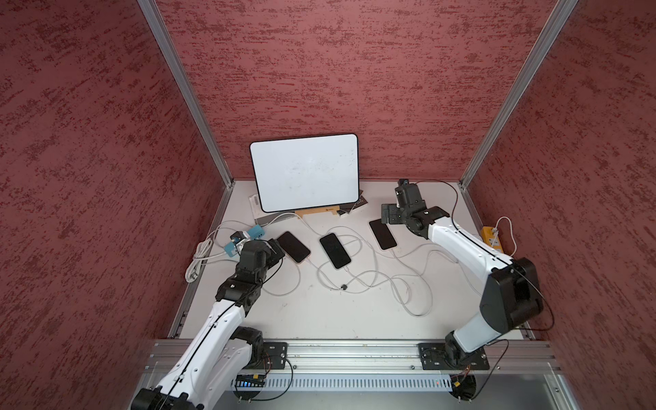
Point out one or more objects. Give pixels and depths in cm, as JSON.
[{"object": "white usb-c charging cable", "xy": [299, 271], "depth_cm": 93.5}, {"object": "phone in grey case", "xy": [338, 256], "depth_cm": 97.4}, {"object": "aluminium front rail", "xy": [364, 358], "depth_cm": 76.7}, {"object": "white blue-strip power cord", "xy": [205, 245], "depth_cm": 99.7}, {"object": "wooden whiteboard stand", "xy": [321, 209], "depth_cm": 105.4}, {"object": "white whiteboard black frame", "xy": [299, 172], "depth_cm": 99.2}]
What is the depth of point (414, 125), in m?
1.03
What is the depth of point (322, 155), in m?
0.95
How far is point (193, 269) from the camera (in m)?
0.93
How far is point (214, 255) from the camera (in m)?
0.95
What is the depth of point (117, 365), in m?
0.64
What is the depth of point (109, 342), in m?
0.61
